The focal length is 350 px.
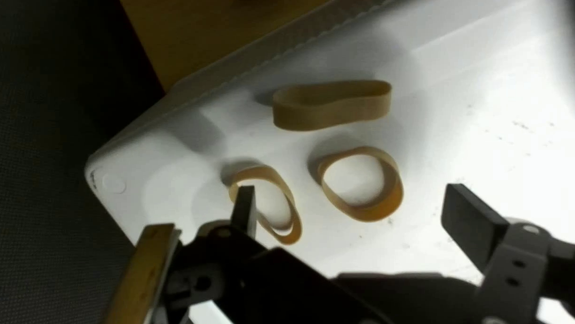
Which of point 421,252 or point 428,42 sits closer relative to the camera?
point 428,42

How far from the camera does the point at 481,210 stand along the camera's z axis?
0.421 ft

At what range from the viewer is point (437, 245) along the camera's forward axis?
20.7 cm

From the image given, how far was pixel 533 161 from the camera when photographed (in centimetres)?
17.9

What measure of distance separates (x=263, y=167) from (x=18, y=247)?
0.549ft

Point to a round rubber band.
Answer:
[385,205]

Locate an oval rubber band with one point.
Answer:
(296, 229)

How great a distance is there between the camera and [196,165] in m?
0.197

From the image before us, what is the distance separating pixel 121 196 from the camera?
0.207m

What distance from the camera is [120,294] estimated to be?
88 millimetres

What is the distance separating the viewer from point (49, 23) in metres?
0.288

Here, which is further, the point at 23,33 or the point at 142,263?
the point at 23,33

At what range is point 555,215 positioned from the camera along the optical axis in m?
0.189

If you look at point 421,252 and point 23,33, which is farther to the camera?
point 23,33

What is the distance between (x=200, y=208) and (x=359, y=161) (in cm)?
9.8

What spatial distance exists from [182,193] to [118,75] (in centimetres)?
19.6

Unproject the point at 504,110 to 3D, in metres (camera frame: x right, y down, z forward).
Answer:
(0.107, -0.025, 0.170)

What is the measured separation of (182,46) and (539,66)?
0.280 metres

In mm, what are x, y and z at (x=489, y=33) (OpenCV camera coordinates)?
(90, -57, 154)
